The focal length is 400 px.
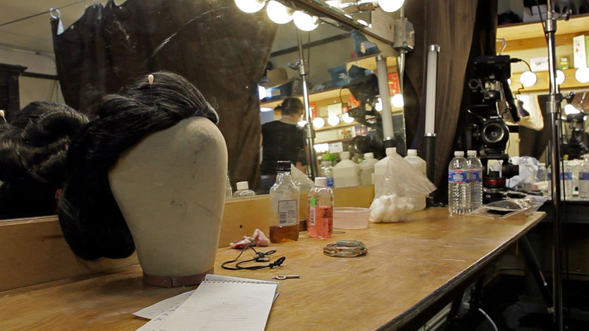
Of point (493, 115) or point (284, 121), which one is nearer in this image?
point (284, 121)

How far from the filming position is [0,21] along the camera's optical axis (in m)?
0.71

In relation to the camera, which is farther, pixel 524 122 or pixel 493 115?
pixel 524 122

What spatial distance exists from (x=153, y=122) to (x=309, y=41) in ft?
3.39

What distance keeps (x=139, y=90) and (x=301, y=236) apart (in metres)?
0.63

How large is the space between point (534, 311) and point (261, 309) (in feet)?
8.10

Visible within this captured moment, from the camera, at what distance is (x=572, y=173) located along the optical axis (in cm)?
251

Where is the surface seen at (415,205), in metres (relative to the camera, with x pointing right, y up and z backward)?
(0.48, -0.16, -1.58)

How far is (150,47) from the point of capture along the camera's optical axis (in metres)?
0.93

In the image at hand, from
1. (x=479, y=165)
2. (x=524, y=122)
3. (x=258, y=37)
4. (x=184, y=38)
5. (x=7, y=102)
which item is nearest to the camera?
(x=7, y=102)

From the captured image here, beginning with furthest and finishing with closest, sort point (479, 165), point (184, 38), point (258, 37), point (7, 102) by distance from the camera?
1. point (479, 165)
2. point (258, 37)
3. point (184, 38)
4. point (7, 102)

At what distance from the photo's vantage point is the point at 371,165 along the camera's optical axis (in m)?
1.65

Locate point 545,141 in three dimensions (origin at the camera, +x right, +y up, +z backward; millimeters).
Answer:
(1834, 175, -2880)

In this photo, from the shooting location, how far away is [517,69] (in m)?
3.02

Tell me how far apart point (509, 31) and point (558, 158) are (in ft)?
5.31

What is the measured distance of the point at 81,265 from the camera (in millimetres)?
727

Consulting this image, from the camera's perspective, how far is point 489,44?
2.30m

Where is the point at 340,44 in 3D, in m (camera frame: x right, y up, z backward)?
(0.19, 0.50, -1.65)

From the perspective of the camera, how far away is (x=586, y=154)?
279cm

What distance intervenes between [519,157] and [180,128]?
2.83 metres

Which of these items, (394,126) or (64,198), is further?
(394,126)

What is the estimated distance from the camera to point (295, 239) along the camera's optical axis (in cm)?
103

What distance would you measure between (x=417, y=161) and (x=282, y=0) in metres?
0.81
